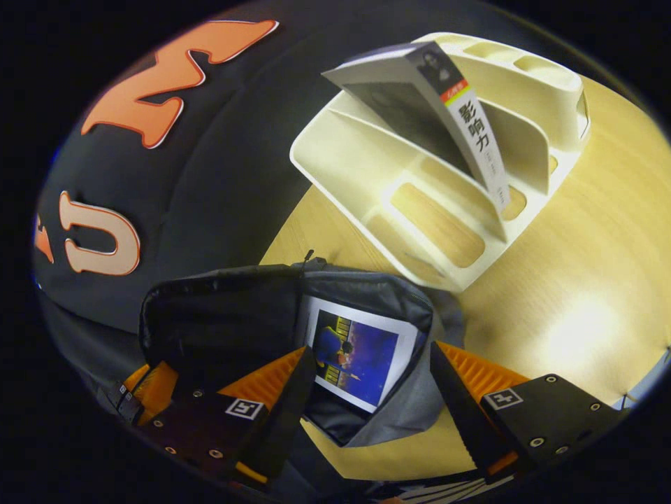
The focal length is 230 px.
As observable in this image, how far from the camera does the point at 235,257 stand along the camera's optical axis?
0.584 metres

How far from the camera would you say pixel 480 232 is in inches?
9.19

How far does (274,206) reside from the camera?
56.7cm

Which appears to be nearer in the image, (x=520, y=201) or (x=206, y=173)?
(x=520, y=201)

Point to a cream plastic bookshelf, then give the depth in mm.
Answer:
(402, 204), 333 mm

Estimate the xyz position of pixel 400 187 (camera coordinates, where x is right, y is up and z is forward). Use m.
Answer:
(0.103, 0.119, 0.340)

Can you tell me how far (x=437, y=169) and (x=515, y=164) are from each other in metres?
0.125

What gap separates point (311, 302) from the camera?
0.357 m

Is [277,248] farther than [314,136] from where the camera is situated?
Yes

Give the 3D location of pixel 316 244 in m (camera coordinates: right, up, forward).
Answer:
(-0.042, 0.018, 0.488)

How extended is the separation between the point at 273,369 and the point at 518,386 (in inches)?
5.03

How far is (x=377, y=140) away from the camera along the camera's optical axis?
0.920 feet

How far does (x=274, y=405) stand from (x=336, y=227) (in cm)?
39.8

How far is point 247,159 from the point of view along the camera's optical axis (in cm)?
42.5

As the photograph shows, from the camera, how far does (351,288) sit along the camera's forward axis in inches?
11.48

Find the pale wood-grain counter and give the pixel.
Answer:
[584, 280]

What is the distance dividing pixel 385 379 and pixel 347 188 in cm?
30.1

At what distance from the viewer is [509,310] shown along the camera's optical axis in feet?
0.610

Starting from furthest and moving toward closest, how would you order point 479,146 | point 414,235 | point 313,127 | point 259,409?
point 414,235, point 313,127, point 479,146, point 259,409

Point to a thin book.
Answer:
(356, 354)
